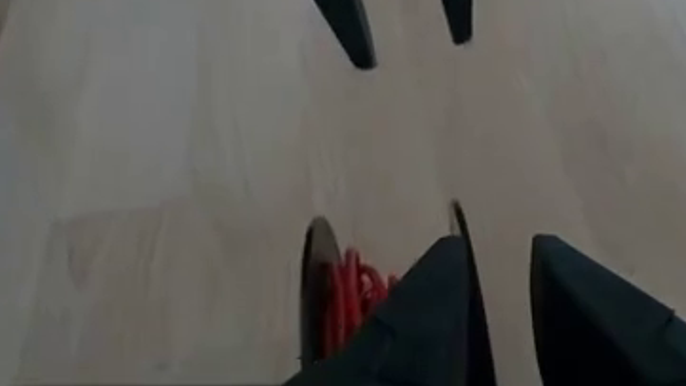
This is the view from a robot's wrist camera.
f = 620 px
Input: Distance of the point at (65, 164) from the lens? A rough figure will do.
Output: Roughly 9 inches.
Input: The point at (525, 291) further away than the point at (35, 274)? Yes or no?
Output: No.
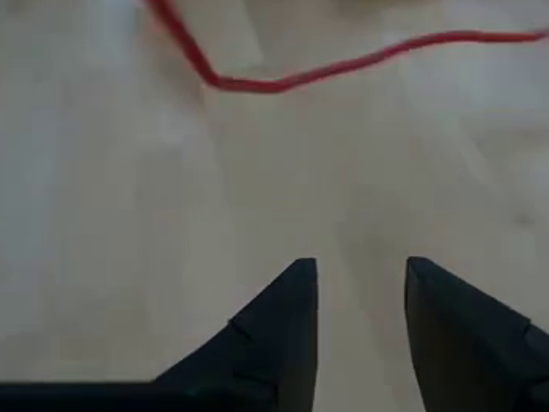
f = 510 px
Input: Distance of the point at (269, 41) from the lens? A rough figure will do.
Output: Roughly 13 inches.
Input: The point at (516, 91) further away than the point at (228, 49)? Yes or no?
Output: No.
